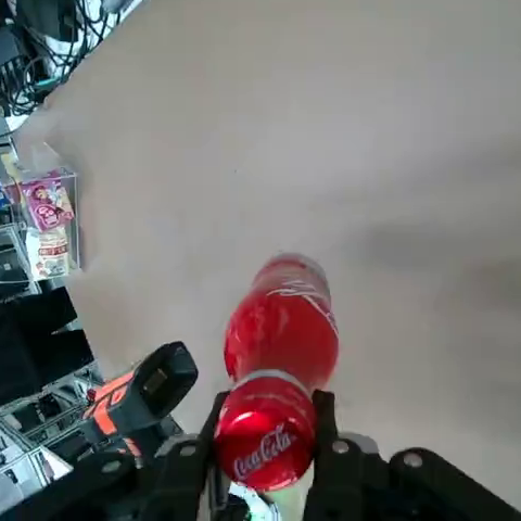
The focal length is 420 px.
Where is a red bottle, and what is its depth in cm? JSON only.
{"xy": [281, 339], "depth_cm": 17.2}
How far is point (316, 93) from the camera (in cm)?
50.9
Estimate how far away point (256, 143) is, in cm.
59.9
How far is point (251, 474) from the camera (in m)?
0.117
